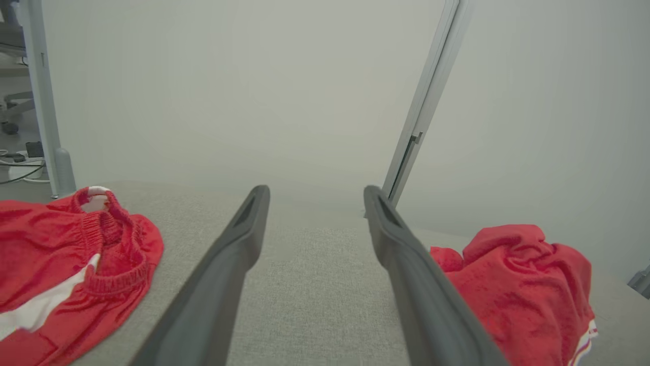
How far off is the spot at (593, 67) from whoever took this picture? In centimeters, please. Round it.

60 cm

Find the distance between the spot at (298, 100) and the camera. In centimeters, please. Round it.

66 cm

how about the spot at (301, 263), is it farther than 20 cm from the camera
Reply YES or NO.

YES

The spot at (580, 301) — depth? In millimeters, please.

213 mm

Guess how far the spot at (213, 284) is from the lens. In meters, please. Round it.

0.06 m

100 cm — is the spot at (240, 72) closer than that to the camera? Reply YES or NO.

YES

